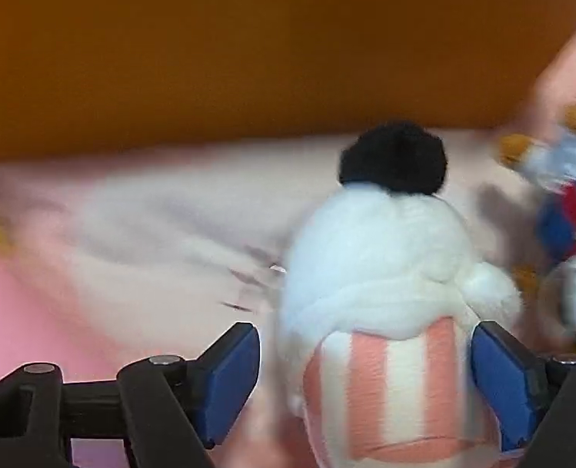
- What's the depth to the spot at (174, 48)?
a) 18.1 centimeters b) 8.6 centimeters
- a
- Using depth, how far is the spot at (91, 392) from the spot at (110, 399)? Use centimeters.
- 0.5 centimeters.
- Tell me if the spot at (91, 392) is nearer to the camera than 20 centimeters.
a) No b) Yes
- b
